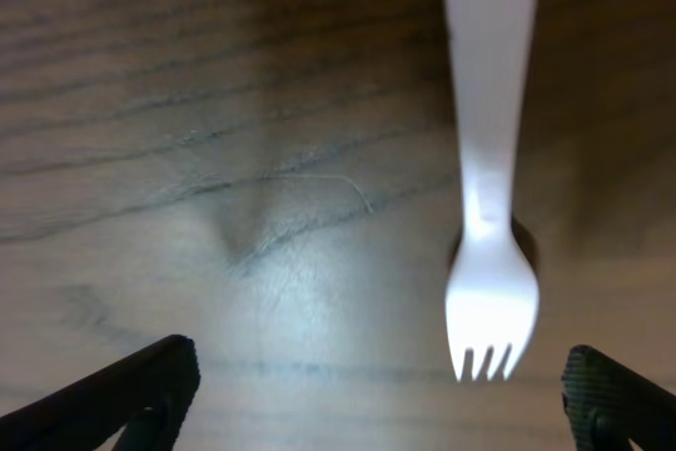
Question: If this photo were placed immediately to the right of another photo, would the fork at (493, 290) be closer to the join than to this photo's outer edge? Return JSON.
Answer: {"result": "no"}

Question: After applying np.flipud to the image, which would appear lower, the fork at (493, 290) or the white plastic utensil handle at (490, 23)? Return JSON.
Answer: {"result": "the white plastic utensil handle"}

